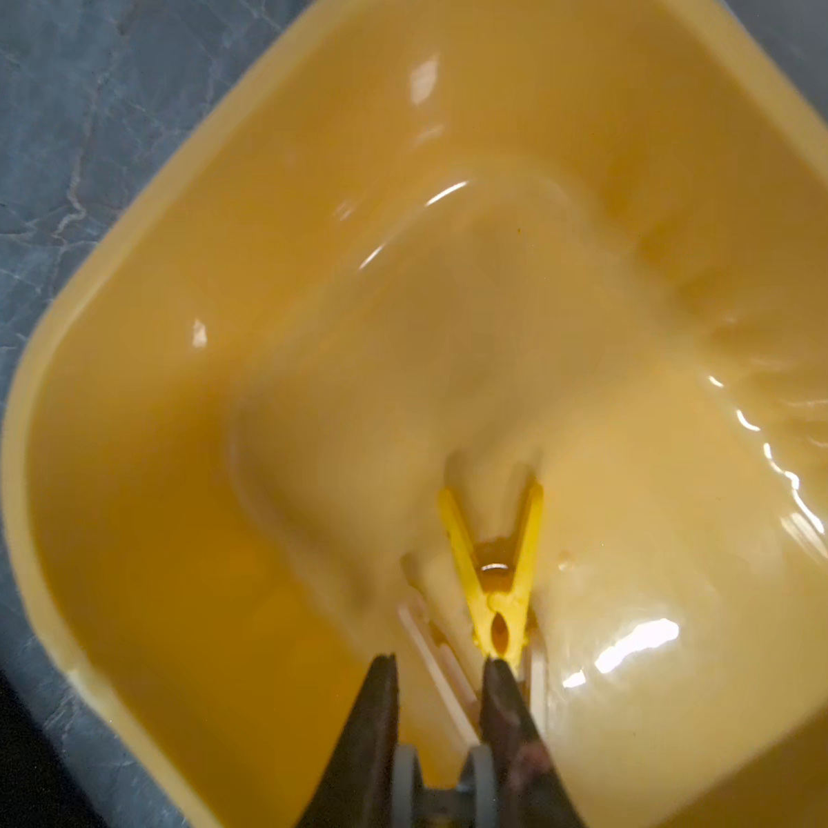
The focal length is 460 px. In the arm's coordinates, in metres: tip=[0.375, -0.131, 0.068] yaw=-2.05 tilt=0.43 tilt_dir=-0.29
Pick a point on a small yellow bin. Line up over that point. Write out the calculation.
Small yellow bin: pixel (511, 245)
Where the gripper would land: (464, 591)
Offset right in the picture ~ 0.013 m
Offset up in the picture ~ 0.096 m
Picture right, in the arm's axes = (cos(yaw), sin(yaw)) = (cos(-2.05), sin(-2.05)) = (-0.461, -0.887)
Picture up, in the arm's axes = (-sin(yaw), cos(yaw)) = (0.887, -0.461)
Move = offset right * picture right + offset up * picture up = 0.013 * (-0.461, -0.887) + 0.096 * (0.887, -0.461) = (0.079, -0.056) m
Target = tip + move = (0.375, -0.131) + (0.079, -0.056) = (0.454, -0.187) m
Length of the move = sqrt(0.079**2 + (-0.056)**2) = 0.097 m
Already lined up (within 0.02 m)? 0.097 >= 0.02, so no
